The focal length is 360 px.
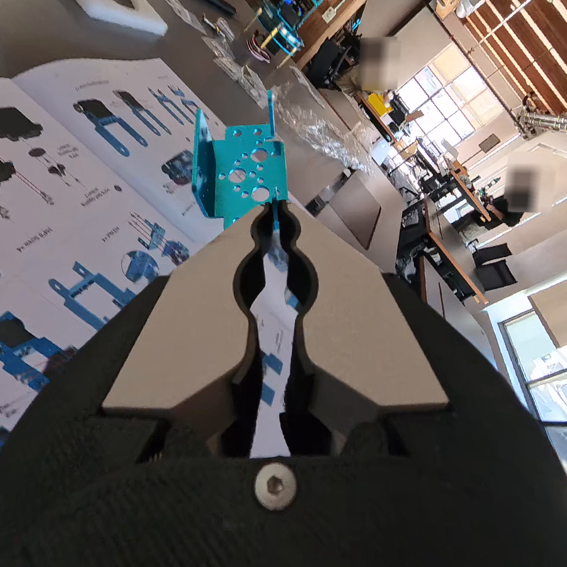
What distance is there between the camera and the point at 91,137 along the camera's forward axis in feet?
0.782

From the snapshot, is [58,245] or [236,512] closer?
[236,512]

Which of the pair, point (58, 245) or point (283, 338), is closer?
point (58, 245)

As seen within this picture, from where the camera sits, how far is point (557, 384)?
153.61 inches

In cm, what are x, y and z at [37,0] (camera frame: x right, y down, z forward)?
(-20.8, -24.0, 27.1)

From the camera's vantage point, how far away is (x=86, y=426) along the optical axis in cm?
6.5

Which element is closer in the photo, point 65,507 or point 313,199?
point 65,507

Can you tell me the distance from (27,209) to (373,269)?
0.612 ft

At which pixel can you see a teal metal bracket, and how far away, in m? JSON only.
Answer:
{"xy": [240, 175], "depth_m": 0.162}

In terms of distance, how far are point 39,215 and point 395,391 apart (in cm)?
20.3

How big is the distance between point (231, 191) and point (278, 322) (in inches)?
6.39

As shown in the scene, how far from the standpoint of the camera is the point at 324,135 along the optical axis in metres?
0.670

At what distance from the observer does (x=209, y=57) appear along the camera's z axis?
484mm

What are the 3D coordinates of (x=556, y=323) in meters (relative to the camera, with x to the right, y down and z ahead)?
(3.176, 0.418, 4.303)

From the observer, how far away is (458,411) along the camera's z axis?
0.222 ft

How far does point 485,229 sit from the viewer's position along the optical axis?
452.5 cm

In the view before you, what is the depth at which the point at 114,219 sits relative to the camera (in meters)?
0.223
